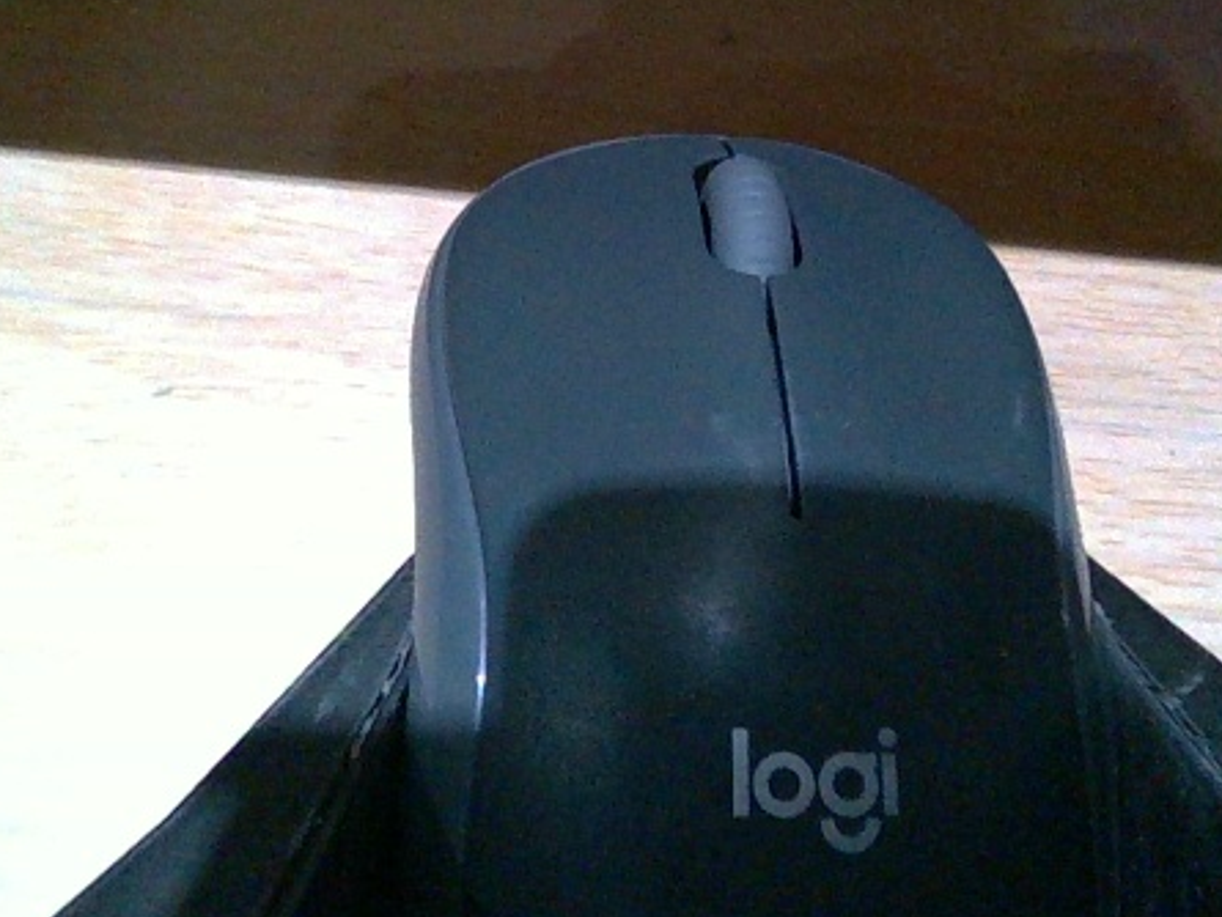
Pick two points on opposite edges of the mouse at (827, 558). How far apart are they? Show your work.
Actual size ≈ 5.3 cm
Opposite edges: (416, 558), (1083, 558)
Size in the image = 1083 − 416 = 667 px
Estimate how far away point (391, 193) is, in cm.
14.4
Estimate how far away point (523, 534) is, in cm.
8.0
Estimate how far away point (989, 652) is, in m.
0.079
